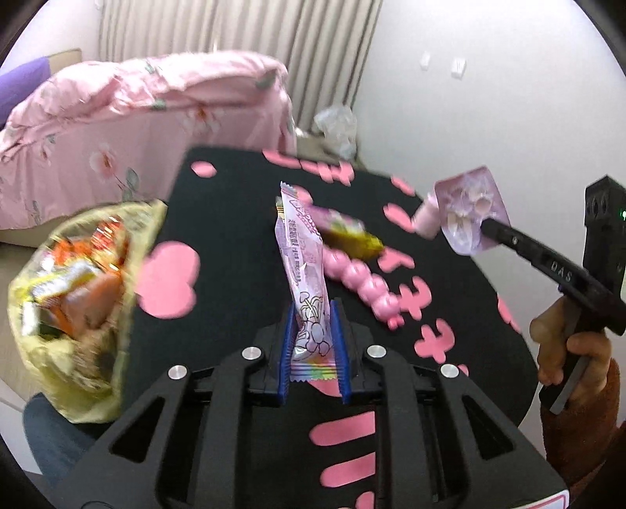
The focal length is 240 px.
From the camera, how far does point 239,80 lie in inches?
15.32

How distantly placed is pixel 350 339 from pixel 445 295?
285 millimetres

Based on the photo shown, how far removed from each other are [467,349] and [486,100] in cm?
92.9

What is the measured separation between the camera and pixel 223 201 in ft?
1.02

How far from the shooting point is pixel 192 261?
22.3 centimetres

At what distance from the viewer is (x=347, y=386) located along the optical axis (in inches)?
2.55

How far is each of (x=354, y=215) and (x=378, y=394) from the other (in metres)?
0.34

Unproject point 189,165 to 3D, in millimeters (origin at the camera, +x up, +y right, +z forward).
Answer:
(146, -209, 360)

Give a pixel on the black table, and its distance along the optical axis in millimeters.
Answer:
[235,219], 290 millimeters

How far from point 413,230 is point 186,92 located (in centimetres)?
55.7

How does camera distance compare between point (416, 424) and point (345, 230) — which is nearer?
point (416, 424)

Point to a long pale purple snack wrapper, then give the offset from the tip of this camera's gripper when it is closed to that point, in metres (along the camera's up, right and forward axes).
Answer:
(301,255), offset (0.032, -0.004, 0.000)

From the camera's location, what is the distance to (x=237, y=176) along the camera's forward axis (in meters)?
0.37

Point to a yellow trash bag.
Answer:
[78, 282]

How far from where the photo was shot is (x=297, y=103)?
77.50 inches

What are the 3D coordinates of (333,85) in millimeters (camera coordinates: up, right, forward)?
(1551, 216, 1868)

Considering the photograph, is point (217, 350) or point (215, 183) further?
point (215, 183)

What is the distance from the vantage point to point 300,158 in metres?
0.49

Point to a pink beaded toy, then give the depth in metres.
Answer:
(368,286), 0.243 metres

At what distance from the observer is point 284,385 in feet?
0.21

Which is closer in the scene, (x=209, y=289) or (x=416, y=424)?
(x=416, y=424)
